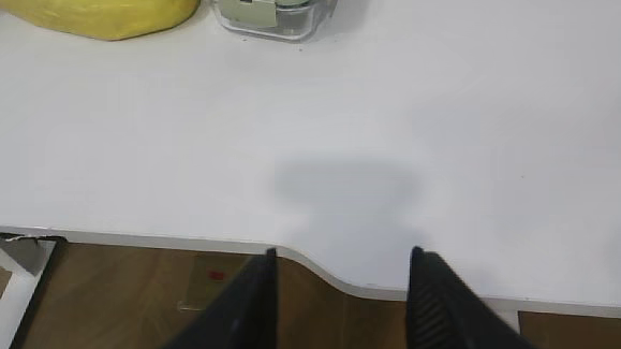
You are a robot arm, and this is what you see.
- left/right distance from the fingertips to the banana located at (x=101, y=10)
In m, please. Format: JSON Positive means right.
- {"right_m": -0.183}
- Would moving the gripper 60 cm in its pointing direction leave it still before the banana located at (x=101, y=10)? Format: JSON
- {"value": false}
